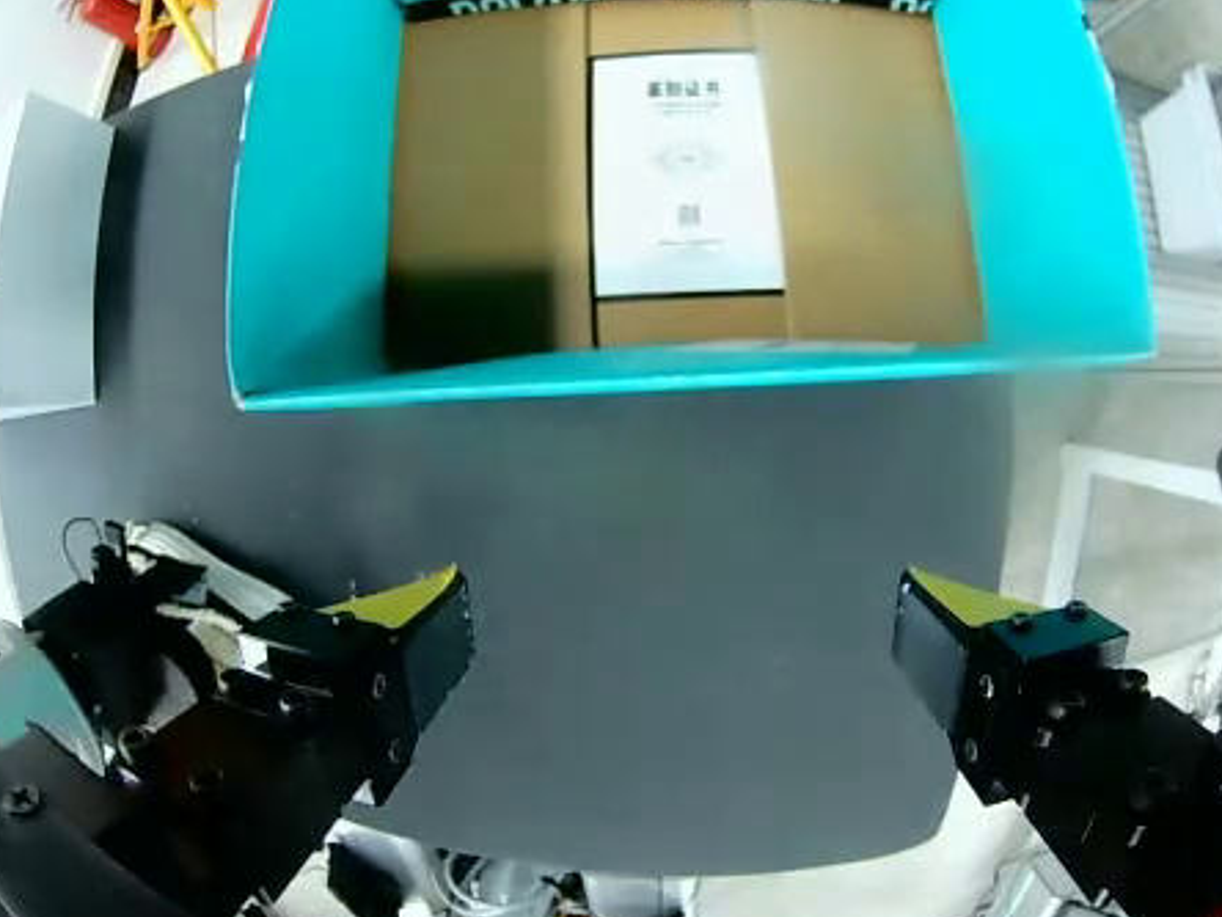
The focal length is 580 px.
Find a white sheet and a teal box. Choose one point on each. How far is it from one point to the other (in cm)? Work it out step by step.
White sheet: pixel (689, 180), depth ≈ 34.6 cm
Teal box: pixel (298, 196), depth ≈ 23.7 cm
Difference in the image plane ≈ 20.0 cm
Depth difference = 34.6 − 23.7 = 10.9 cm
Distance = √(difference in the image plane² + depth difference²) = √(20.0² + 10.9²) = 22.8 cm
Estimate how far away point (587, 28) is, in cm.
34.1
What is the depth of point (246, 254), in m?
0.197
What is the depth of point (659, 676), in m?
0.351
